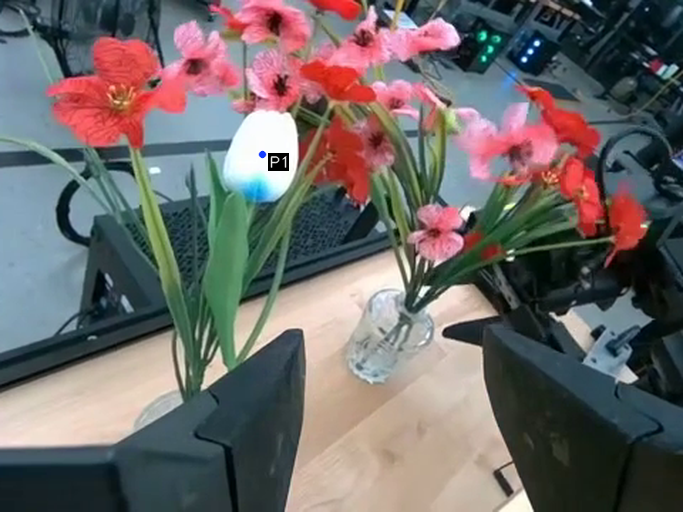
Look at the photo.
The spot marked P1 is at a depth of 22 cm.
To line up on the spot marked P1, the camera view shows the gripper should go up.
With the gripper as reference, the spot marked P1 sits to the left.
